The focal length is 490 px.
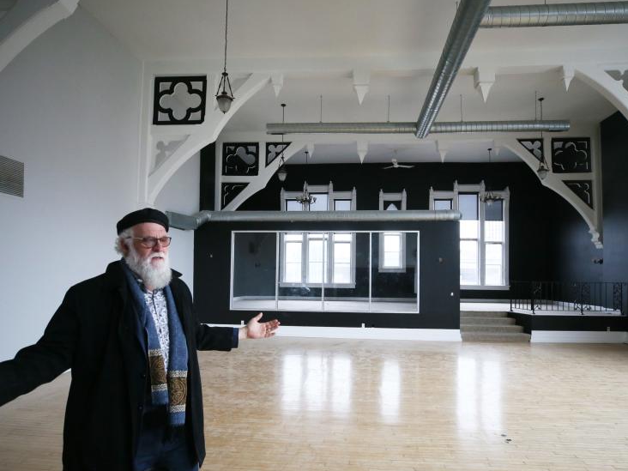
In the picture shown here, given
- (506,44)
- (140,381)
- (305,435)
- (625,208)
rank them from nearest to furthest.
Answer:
(140,381) < (305,435) < (506,44) < (625,208)

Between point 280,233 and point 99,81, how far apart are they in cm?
549

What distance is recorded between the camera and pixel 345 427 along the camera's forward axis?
446 cm

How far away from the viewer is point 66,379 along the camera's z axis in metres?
6.50

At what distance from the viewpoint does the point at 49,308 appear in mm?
6235

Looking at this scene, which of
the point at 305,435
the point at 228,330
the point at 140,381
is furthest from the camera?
the point at 305,435

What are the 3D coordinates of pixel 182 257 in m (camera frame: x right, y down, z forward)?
(-2.96, 0.50, 11.06)

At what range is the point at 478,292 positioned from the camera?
48.7 ft

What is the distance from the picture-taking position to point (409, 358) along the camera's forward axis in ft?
27.2

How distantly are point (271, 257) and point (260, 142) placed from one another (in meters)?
2.85

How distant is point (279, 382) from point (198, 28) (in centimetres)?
514

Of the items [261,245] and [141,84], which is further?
[261,245]

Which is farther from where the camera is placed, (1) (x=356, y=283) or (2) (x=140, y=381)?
(1) (x=356, y=283)

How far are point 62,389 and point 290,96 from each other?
6.59 metres

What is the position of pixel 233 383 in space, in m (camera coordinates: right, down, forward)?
(-1.03, 1.90, 6.29)

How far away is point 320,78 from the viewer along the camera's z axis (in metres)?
8.46

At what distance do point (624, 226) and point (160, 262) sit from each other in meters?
10.9

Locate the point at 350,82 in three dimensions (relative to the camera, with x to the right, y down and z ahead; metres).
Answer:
(0.67, -2.77, 8.82)

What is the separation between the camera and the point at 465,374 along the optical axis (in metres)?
6.90

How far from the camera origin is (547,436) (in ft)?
13.9

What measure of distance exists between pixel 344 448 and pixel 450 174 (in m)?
12.5

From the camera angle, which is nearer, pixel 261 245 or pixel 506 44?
pixel 506 44

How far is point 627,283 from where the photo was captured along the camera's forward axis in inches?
395
